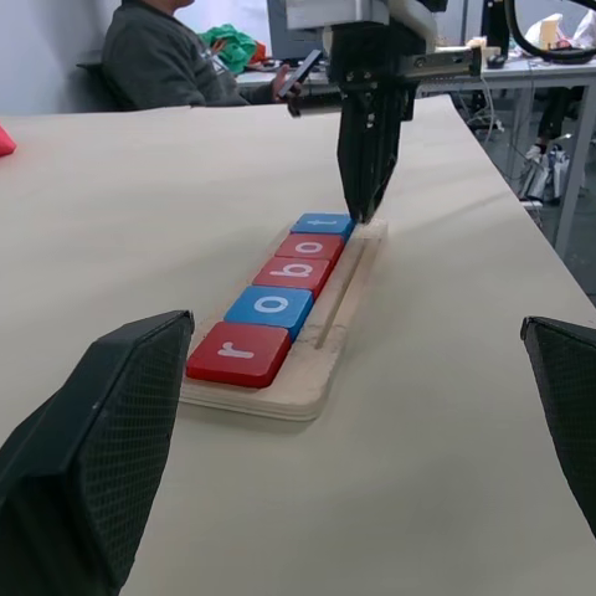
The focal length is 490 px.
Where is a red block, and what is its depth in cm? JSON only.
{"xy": [240, 354], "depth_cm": 18.9}
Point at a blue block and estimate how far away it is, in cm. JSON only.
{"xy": [272, 307], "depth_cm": 21.9}
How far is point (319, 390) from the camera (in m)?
0.178
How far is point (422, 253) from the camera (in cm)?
28.6
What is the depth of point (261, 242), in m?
0.308
